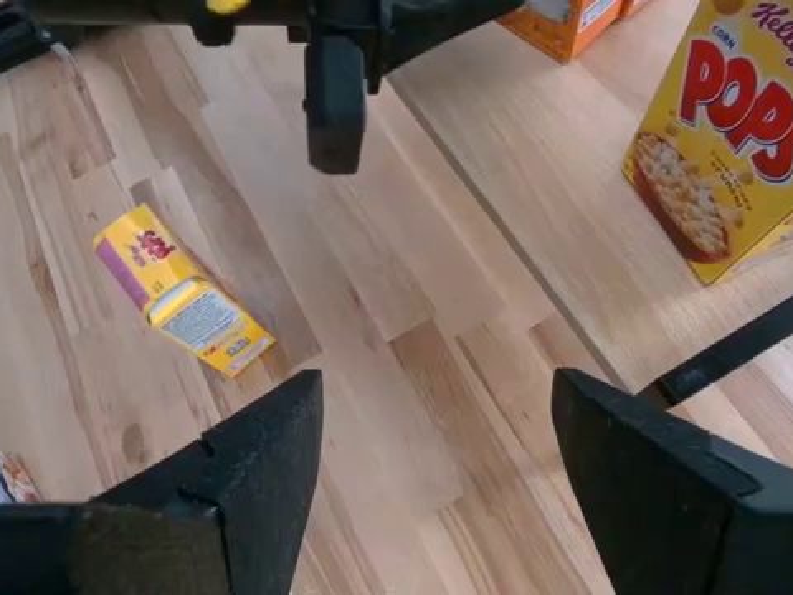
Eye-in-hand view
1. What's the planar correction from the current tool axis to the orange box near x=560, y=25? Give it in centimeters.
Move 7.4cm to the right and 9.0cm up.
2. is the yellow cereal box near x=770, y=151 left of the jaws
No
3. Depth reading at the yellow cereal box near x=770, y=151? Give it in centimeters.
The camera is 17.5cm from the yellow cereal box near x=770, y=151.
